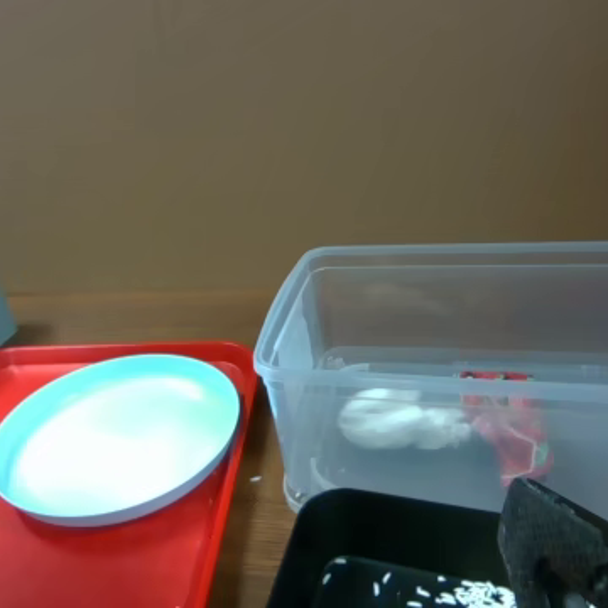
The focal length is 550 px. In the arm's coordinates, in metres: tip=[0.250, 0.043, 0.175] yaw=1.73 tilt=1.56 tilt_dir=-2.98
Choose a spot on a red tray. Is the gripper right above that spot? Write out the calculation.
Red tray: at (139, 563)
Where the gripper would land: below the image
Error right in the image ≈ -0.080 m
Error up in the image ≈ 0.146 m
Image right, in the arm's axes = (cos(yaw), sin(yaw)) = (cos(1.73), sin(1.73)) = (-0.159, 0.987)
Image up, in the arm's axes = (-sin(yaw), cos(yaw)) = (-0.987, -0.159)
Move = error right × image right + error up × image up = -0.080 × (-0.159, 0.987) + 0.146 × (-0.987, -0.159) = (-0.131, -0.102) m
New position = tip + move = (0.250, 0.043) + (-0.131, -0.102) = (0.119, -0.059) m
Distance to move = √((-0.131)² + (-0.102)²) = 0.166 m
Lined up (within 0.02 m)? 0.166 ≥ 0.02, so no
